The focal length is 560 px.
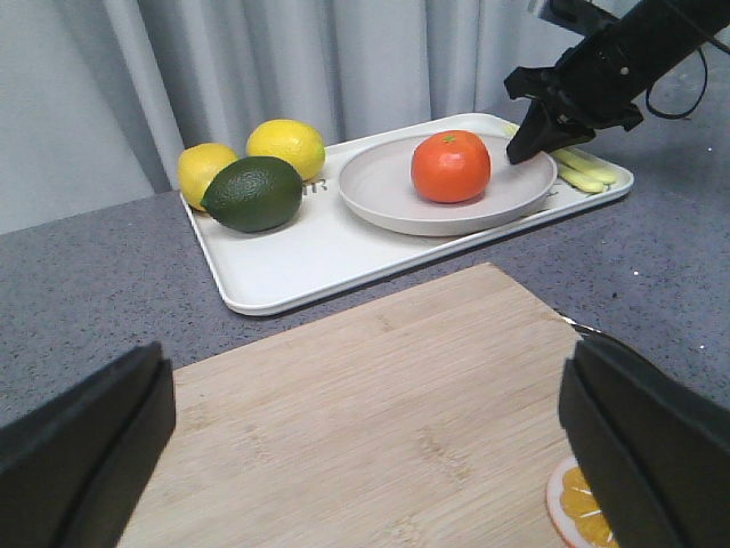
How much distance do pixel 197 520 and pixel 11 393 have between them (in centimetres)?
18.4

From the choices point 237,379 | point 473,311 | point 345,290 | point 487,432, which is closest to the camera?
point 487,432

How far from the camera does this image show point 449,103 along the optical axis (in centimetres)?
73.3

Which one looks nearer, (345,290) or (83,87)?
(345,290)

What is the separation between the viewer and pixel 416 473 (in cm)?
25.8

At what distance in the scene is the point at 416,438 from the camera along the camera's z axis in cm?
27.4

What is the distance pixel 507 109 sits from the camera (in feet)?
2.44

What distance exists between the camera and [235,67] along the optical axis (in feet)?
2.04

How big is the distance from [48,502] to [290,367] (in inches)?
10.37

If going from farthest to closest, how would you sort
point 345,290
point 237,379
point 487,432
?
point 345,290
point 237,379
point 487,432

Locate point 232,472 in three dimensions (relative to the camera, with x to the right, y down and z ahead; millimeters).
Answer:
(-64, 106, 267)

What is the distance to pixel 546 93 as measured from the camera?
0.46 m

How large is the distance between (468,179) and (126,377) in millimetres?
420

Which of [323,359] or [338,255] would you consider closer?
[323,359]

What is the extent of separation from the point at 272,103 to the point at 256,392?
1.420 ft

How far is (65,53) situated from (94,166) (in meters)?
0.11

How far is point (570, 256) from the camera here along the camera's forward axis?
1.393ft

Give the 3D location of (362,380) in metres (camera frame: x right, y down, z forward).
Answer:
(-0.002, 0.074, 0.312)

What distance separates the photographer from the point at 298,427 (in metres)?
0.29

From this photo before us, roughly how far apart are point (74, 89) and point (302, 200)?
0.23m

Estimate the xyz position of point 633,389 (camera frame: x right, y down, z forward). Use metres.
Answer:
(0.037, 0.019, 0.077)

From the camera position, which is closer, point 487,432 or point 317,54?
point 487,432

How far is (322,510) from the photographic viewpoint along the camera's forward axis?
0.806 ft
